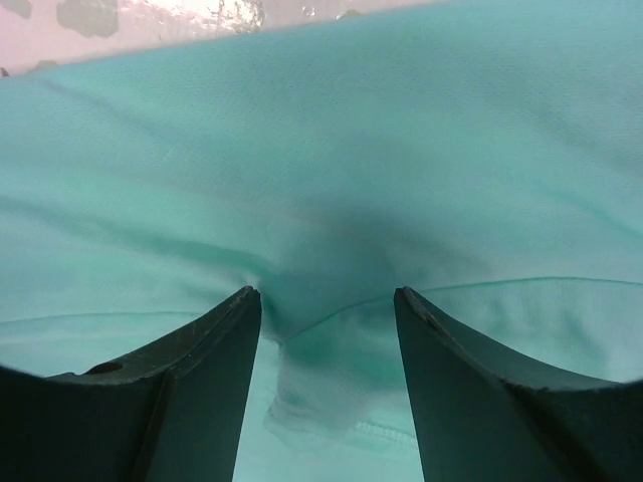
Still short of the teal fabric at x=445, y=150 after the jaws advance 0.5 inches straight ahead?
yes
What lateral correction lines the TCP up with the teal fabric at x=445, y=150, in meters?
right 0.040 meters
